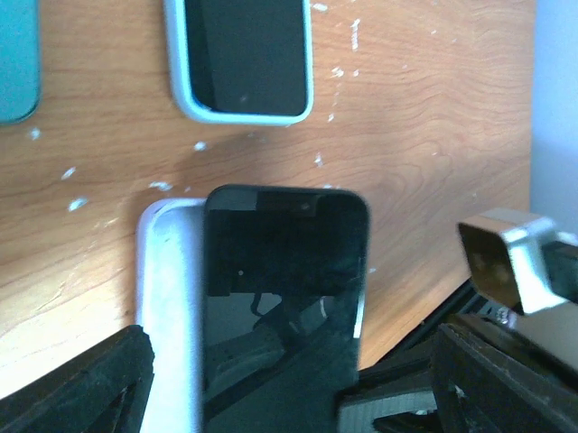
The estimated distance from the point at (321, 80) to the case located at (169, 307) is 153 millimetres.
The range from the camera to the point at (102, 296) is 139 millimetres.
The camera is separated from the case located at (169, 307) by 156 millimetres.
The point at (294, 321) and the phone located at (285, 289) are 15 millimetres apart.
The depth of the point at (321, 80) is 212 millimetres.
